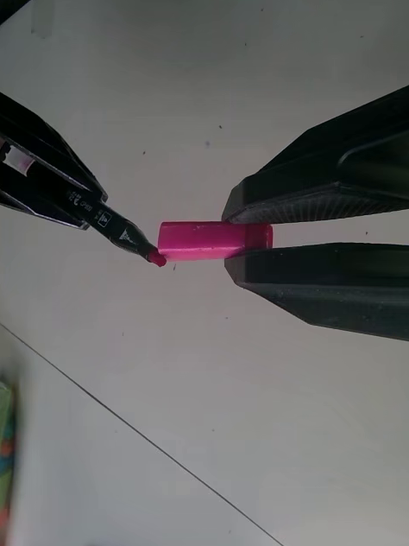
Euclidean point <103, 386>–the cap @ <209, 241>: 20.8 cm
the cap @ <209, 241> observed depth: 9.9 cm
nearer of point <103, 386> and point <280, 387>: point <280, 387>
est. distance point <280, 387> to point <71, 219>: 12.3 cm
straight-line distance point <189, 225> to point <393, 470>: 12.7 cm
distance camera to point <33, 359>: 34.6 cm
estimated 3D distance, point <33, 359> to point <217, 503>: 24.3 cm
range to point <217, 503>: 19.1 cm
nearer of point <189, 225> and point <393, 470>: point <189, 225>
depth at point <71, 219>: 12.9 cm
